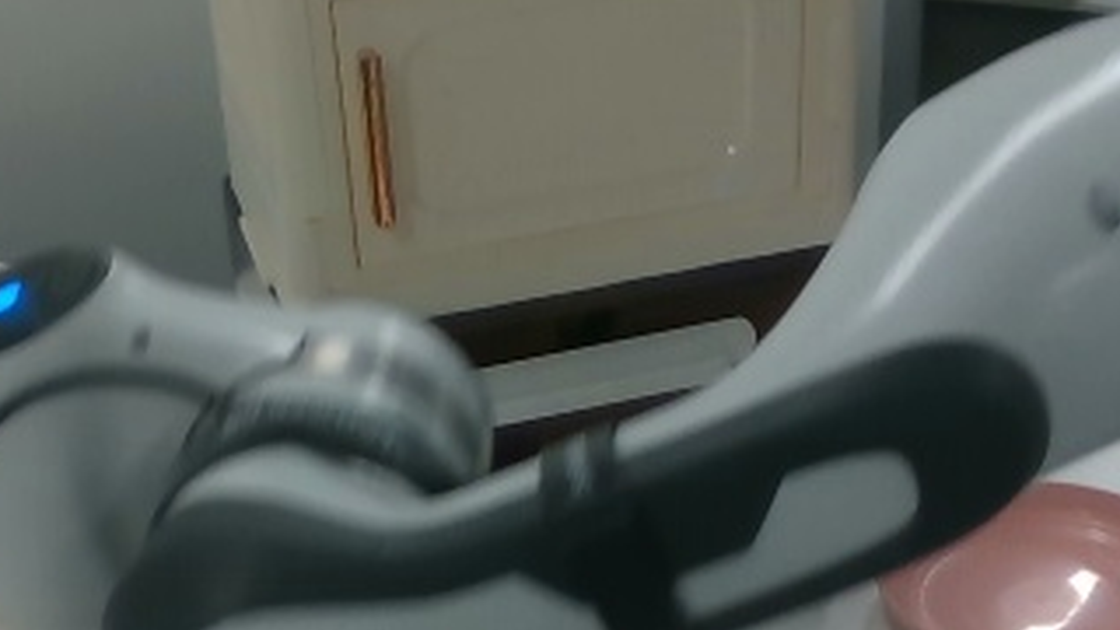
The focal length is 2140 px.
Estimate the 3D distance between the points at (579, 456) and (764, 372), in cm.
5.2
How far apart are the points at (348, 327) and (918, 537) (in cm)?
19.1
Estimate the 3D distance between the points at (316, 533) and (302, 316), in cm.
11.7
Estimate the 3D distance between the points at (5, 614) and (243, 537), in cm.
14.1
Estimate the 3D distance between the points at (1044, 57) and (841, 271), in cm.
8.5
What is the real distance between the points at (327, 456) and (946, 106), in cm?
19.6
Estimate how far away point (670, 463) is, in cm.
54.3
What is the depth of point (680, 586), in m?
0.556
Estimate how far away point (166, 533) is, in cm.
58.5
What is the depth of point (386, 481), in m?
0.594
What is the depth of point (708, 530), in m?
0.547
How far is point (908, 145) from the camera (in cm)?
58.4
